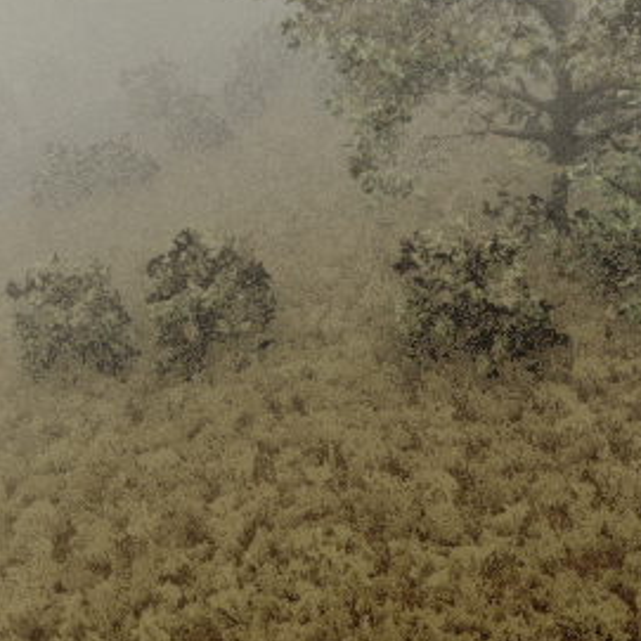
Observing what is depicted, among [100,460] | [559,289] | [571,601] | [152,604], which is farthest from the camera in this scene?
[559,289]

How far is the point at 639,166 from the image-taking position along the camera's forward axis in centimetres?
1463

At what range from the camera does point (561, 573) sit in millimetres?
10088

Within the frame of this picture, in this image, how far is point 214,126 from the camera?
29818 millimetres

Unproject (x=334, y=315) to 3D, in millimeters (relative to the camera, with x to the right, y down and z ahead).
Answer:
(176, -123, 16748)

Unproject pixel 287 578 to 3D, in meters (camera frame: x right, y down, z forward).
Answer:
(-0.55, 3.61, 10.78)

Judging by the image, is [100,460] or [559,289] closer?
[100,460]

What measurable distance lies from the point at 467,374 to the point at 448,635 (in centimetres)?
527

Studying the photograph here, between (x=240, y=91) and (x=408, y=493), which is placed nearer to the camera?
(x=408, y=493)

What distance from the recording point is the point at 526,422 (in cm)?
1276

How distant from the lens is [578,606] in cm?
958

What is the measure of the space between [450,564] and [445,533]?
2.14 feet

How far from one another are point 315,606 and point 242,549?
1927mm

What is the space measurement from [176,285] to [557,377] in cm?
734

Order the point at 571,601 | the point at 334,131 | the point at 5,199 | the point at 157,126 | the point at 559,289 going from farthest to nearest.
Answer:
the point at 157,126
the point at 5,199
the point at 334,131
the point at 559,289
the point at 571,601

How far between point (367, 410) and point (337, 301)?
14.1 feet

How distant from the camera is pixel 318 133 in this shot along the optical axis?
28.7m

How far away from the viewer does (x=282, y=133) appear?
1172 inches

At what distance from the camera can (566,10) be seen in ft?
50.0

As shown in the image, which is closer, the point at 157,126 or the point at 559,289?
the point at 559,289

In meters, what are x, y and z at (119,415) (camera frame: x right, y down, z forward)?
(-4.23, 1.95, 15.23)

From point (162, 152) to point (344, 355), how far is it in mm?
19802
